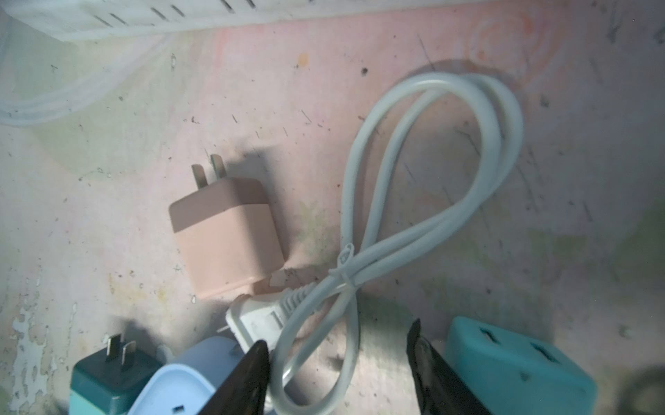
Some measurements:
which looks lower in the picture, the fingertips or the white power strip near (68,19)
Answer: The fingertips are lower in the picture.
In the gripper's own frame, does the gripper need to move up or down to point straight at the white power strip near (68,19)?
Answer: It's up in the gripper's frame.
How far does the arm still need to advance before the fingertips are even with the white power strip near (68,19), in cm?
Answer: Estimated 11.2 centimeters.
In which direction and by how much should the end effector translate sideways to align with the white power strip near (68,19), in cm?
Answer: That's 16.4 centimeters left.
